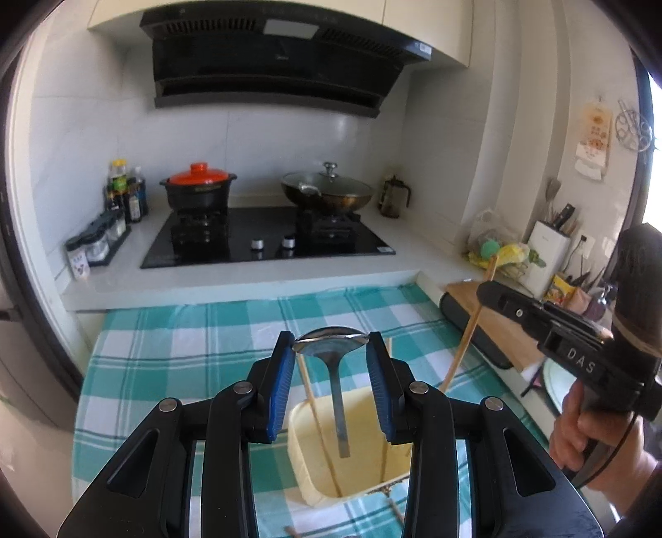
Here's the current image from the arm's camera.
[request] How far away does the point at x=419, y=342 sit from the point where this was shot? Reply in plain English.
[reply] The distance from the camera to the point at x=419, y=342 is 552 millimetres.
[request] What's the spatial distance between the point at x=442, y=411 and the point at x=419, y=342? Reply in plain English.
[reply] The point at x=442, y=411 and the point at x=419, y=342 sit about 532 millimetres from each other.
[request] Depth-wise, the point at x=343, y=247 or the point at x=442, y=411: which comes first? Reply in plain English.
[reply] Between the point at x=343, y=247 and the point at x=442, y=411, the one more in the foreground is the point at x=442, y=411.
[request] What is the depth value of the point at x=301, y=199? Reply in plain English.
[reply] The point at x=301, y=199 is at a depth of 750 millimetres.
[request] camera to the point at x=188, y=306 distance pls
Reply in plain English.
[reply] The point at x=188, y=306 lies at roughly 527 millimetres from the camera.
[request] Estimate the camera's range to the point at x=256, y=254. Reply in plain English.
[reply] From the viewpoint of this photo, the point at x=256, y=254 is 667 millimetres away.
